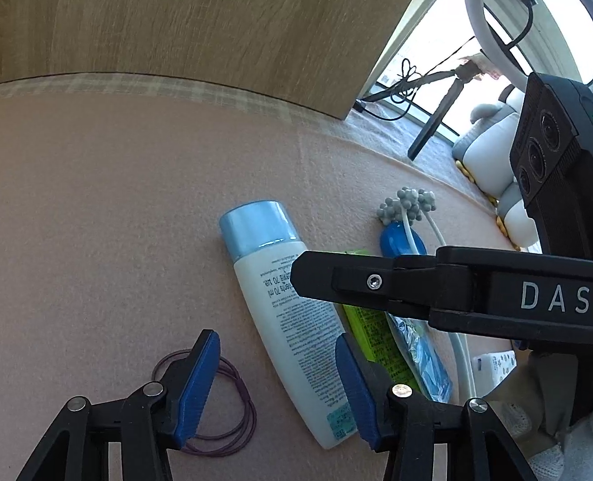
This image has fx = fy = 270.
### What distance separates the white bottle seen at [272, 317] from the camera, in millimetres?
I'd say 123 mm.

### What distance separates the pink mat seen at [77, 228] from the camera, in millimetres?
I'd say 118 mm.

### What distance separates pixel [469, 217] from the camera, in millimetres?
I'd say 353 mm.

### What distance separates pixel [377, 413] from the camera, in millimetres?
I'd say 67 mm.

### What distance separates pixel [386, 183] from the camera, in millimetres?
I'd say 279 mm.

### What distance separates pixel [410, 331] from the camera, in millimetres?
I'd say 153 mm.

